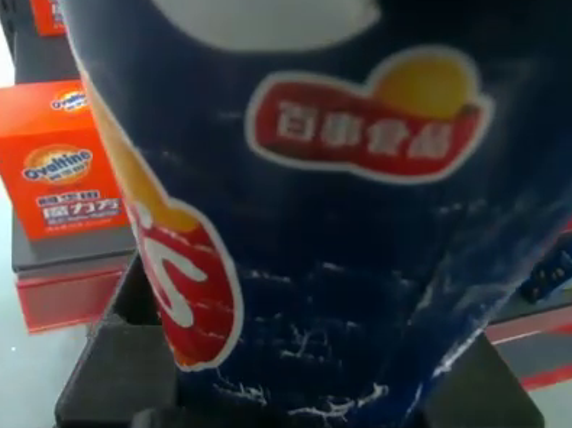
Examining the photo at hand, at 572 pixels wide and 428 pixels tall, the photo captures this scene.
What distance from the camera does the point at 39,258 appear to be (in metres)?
0.32

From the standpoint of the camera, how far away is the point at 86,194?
29.8 cm

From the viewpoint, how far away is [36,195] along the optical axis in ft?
0.93

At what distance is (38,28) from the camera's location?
16.26 inches

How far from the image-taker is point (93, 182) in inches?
11.49

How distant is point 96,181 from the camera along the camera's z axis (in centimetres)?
29.2

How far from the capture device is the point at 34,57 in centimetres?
42.3

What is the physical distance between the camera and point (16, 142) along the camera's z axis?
0.805ft
